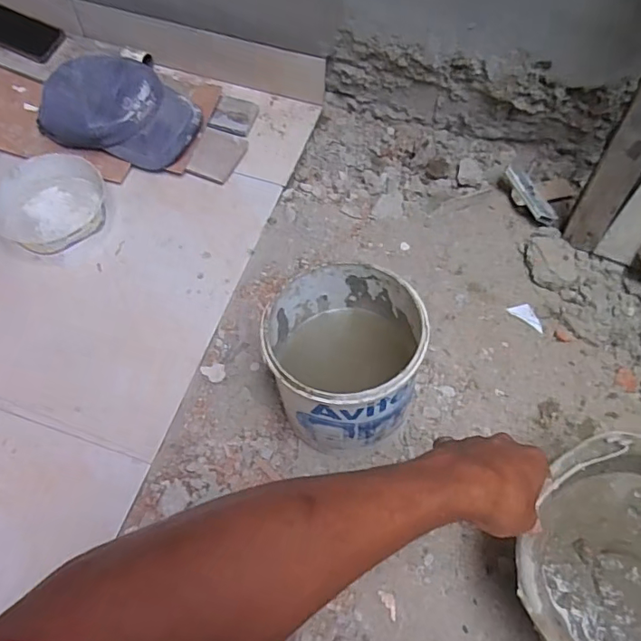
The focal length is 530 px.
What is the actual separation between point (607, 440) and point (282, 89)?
77.4 centimetres

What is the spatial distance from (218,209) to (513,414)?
21.34 inches

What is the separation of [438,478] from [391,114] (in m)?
0.776

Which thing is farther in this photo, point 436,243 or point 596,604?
point 436,243

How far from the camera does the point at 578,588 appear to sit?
1.631 feet

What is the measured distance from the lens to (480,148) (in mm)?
925

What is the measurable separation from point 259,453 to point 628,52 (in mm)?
731

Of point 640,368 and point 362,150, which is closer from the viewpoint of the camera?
point 640,368

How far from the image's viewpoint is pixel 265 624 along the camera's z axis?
8.71 inches

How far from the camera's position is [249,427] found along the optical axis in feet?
2.324

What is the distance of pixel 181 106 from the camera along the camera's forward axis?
863mm

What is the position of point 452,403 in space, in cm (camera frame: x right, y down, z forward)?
(17.9, 11.3, 71.4)

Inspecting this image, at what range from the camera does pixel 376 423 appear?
603 millimetres

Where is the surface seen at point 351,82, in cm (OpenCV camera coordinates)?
(5.4, -41.0, 90.7)

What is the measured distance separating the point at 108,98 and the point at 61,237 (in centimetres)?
23.4

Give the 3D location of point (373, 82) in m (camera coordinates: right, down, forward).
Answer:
(0.090, -0.405, 0.896)

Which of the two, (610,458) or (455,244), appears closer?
(610,458)

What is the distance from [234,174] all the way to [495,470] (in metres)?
0.684

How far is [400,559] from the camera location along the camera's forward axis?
617 mm

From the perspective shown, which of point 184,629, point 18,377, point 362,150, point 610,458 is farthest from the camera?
point 362,150

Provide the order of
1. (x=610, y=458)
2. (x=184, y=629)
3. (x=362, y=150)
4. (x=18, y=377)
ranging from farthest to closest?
(x=362, y=150) > (x=18, y=377) > (x=610, y=458) > (x=184, y=629)

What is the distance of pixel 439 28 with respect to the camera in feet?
2.553

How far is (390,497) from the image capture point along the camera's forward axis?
0.934ft
